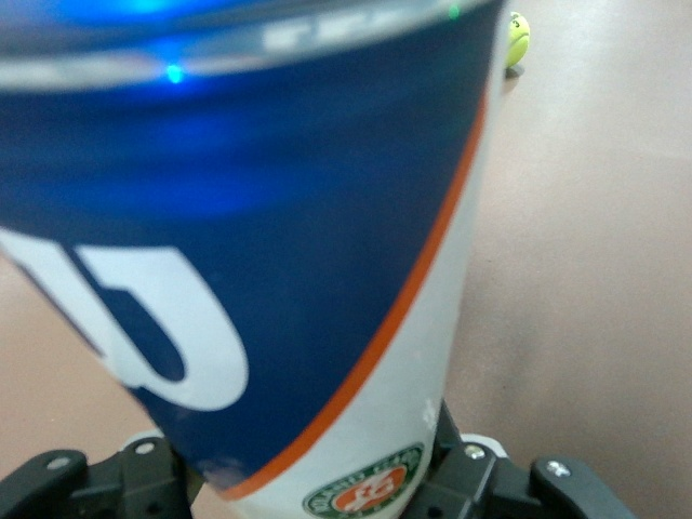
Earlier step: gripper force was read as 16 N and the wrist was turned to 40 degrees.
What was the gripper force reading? 16 N
Can you tell me whether the spot @ 606,271 or the yellow-green tennis ball @ 518,41 is closer to the camera? The spot @ 606,271.
I'm trying to tell which is farther from the camera, the spot at pixel 487,244 or the spot at pixel 201,302. The spot at pixel 487,244.
the depth at the can @ 271,271? Measure in cm. A rough figure will do. 5 cm.
Using depth, how far is the can @ 271,271 from the spot @ 606,271? Measure in cm. A rough figure will do. 29 cm.
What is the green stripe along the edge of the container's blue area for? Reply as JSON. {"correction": "The stripe is orange, not green; it borders the blue area of the container."}
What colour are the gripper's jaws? Black
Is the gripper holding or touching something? Yes, its jaws are around a container.
